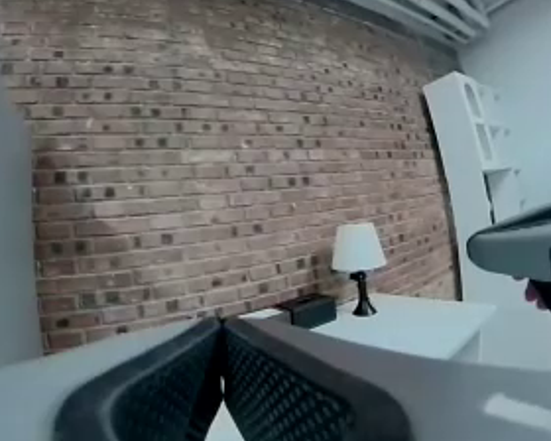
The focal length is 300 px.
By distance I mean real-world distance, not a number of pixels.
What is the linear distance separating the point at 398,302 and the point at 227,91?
3.862ft

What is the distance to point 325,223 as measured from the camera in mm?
1381

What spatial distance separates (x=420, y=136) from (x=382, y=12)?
1.010m

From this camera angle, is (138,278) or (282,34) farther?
(282,34)

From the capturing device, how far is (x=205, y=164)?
1089 millimetres

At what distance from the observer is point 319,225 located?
136.1 cm

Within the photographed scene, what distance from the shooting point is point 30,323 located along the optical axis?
1.970 feet

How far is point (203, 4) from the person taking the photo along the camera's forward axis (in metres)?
1.143

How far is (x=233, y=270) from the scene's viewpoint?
44.06 inches

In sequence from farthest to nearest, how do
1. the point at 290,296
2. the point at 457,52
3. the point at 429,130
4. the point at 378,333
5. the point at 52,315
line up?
the point at 457,52 → the point at 429,130 → the point at 290,296 → the point at 378,333 → the point at 52,315

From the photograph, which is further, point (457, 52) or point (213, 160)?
point (457, 52)

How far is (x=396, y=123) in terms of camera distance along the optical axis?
178.6 centimetres

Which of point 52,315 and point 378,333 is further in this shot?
point 378,333

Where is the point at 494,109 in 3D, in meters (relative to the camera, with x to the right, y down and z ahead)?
(1.832, -0.838, 2.135)

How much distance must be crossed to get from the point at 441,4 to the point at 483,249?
8.939 ft

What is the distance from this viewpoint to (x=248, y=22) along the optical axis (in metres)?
1.268

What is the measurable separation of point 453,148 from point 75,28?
220.1 centimetres

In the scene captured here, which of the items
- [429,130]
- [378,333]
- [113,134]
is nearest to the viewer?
[113,134]

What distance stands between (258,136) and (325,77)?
0.595 metres

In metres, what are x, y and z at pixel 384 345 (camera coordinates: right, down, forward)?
(0.348, 0.395, 0.923)

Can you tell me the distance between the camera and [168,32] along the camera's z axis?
1040mm

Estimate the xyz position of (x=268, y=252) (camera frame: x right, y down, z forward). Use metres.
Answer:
(-0.026, 0.131, 1.209)

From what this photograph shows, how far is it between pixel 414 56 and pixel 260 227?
1.966 meters
